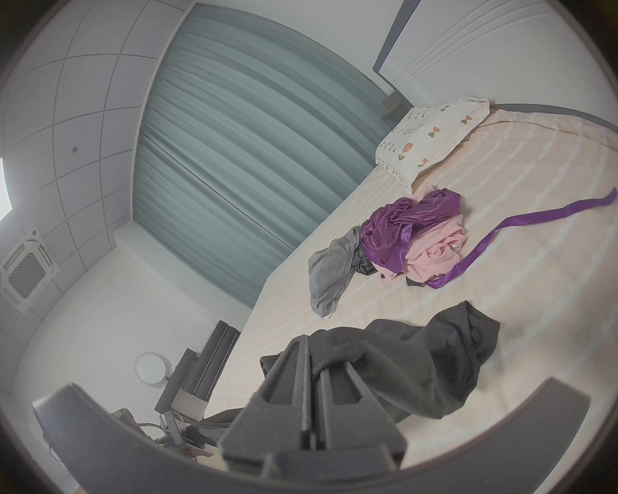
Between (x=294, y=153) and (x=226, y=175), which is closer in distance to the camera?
(x=294, y=153)

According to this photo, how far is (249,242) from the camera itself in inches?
80.38

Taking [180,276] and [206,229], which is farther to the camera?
[180,276]

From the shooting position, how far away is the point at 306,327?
56.6 centimetres

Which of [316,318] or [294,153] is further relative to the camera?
[294,153]

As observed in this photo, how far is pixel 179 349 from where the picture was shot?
79.64 inches

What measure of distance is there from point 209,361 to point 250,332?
1690mm

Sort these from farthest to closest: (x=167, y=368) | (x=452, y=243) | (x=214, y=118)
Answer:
1. (x=167, y=368)
2. (x=214, y=118)
3. (x=452, y=243)

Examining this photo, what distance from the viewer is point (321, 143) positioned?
132.1cm

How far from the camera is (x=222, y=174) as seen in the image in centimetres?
159.9

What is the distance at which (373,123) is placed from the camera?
1.167 meters

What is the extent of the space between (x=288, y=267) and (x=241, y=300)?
1.934 meters

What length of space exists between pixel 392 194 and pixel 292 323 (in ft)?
2.190

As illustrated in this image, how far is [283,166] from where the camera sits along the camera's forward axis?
1.478 m

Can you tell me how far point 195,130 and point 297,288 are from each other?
1.843m

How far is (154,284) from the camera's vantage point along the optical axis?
2.297 m

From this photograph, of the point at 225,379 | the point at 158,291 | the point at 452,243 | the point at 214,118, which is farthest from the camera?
the point at 158,291

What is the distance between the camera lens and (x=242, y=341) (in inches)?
43.64

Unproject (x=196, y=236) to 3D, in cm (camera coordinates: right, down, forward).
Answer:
(-155.9, -14.8, 214.3)

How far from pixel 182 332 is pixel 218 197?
7.259 feet

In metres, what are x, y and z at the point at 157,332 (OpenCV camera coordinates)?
(-2.327, 1.308, 1.944)

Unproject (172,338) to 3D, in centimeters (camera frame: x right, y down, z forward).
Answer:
(-211.8, 142.1, 204.8)

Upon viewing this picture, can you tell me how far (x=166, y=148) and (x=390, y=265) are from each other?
2.458 metres
